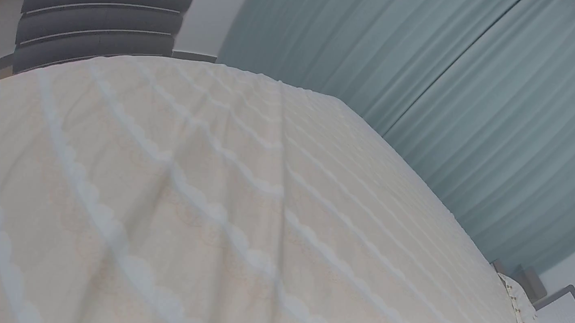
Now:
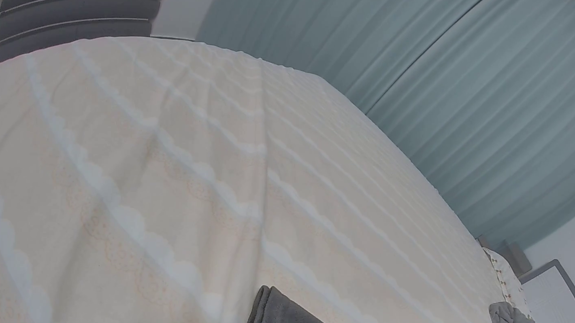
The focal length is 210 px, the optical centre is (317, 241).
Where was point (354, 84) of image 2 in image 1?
[372, 107]
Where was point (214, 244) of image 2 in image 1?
[230, 300]
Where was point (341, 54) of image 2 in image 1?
[359, 76]
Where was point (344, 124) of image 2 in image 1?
[362, 150]
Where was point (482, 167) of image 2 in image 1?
[498, 191]
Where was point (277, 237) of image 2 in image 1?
[295, 288]
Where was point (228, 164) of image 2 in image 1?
[245, 206]
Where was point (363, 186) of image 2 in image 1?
[381, 221]
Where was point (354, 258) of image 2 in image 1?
[372, 304]
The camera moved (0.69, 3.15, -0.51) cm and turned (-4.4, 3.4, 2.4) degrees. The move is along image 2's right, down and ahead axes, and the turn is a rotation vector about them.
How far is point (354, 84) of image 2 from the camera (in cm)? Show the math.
Match in image 1: (372, 107)
Lens distortion: too large to triangulate
Estimated depth ≈ 116.5 cm
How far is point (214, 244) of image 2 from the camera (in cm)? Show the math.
Match in image 1: (230, 300)
Lens distortion: too large to triangulate
Estimated depth ≈ 14.3 cm
